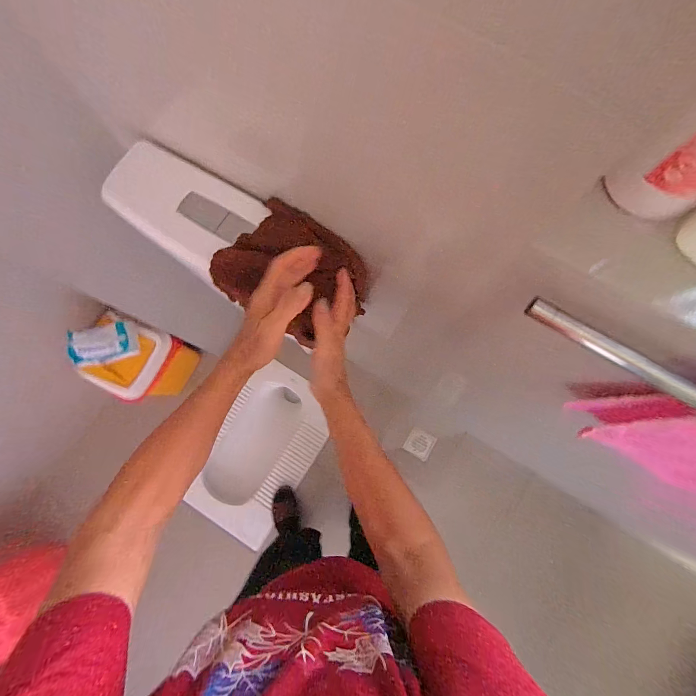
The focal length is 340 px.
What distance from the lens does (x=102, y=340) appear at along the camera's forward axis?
916 millimetres

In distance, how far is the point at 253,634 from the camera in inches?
11.80

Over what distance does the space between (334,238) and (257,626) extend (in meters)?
0.411

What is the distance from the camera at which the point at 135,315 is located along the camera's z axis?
934mm

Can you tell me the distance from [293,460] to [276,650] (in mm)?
1026

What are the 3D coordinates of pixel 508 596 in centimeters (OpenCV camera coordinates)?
(48.3, 74.8, 102.5)

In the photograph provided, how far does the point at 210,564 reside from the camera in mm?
1146

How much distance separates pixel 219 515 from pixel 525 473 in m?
1.039

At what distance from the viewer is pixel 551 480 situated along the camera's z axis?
3.213 ft

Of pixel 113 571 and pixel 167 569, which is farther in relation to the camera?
pixel 167 569

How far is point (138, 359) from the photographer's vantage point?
0.978m

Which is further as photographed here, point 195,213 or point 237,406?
point 237,406

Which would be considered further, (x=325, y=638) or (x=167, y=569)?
(x=167, y=569)

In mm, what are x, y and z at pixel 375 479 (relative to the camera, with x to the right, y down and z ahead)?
(31, 145, 376)

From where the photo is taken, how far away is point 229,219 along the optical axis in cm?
45.5

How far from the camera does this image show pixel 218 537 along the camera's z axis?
1.180m

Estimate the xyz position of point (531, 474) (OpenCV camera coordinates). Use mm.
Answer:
(559, 386, 1038)

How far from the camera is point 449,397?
1262 millimetres

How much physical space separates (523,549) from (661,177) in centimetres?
115.1

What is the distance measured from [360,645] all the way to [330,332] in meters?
0.276

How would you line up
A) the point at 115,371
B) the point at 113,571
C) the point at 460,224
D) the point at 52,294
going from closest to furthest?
the point at 113,571 < the point at 460,224 < the point at 52,294 < the point at 115,371

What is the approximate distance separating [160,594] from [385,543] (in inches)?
44.50

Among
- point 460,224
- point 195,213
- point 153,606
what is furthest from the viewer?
point 153,606
